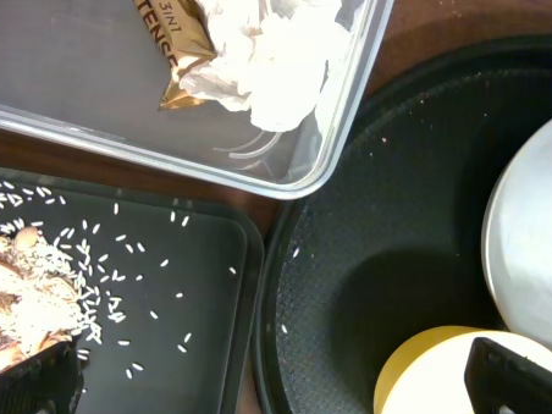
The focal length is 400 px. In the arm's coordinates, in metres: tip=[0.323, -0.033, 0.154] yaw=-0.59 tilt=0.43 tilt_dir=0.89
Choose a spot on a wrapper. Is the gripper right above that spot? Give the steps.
Wrapper: pixel (172, 44)
Spot straight below the gripper: (264, 268)
Gap right in the image ≈ -0.050 m
Gap up in the image ≈ 0.124 m
Image right, in the arm's axes = (cos(yaw), sin(yaw)) = (cos(-0.59), sin(-0.59)) = (0.831, -0.556)
Image up, in the arm's axes = (-sin(yaw), cos(yaw)) = (0.556, 0.831)
Move = gap right × image right + gap up × image up = -0.050 × (0.831, -0.556) + 0.124 × (0.556, 0.831) = (0.027, 0.131) m
New position = tip + move = (0.323, -0.033) + (0.027, 0.131) = (0.350, 0.098) m
Length of the move = √(0.027² + 0.131²) = 0.134 m
Lined up (within 0.02 m)? 0.134 ≥ 0.02, so no
